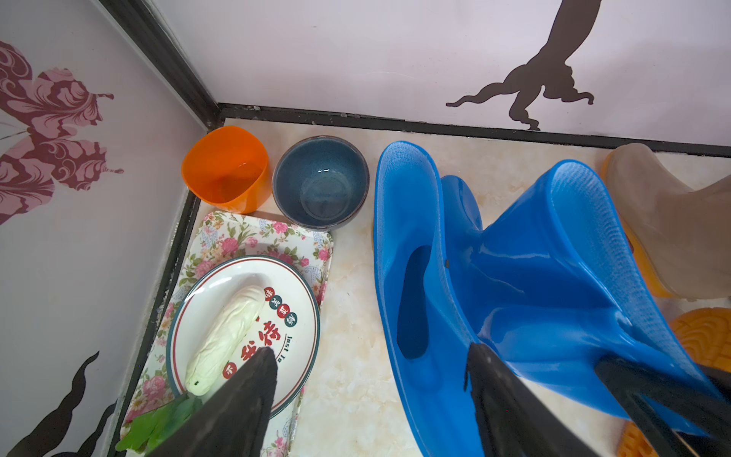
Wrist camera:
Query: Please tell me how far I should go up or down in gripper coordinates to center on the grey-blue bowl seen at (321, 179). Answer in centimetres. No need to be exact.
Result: 5 cm down
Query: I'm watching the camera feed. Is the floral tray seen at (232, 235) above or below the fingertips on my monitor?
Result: Above
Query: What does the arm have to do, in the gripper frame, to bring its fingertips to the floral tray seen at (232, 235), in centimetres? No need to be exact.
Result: 21 cm to the left; 11 cm down; 28 cm forward
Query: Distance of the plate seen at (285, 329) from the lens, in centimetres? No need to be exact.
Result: About 36 cm
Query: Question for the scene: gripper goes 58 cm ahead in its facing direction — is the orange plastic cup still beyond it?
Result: No
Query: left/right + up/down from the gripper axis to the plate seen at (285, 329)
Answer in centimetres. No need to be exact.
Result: 12 cm to the left; 20 cm down
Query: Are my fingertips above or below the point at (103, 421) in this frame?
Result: Above
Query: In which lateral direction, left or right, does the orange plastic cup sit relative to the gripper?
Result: Left
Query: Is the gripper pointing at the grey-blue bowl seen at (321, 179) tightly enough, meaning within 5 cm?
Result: No
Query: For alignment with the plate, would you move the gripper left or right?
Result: Left
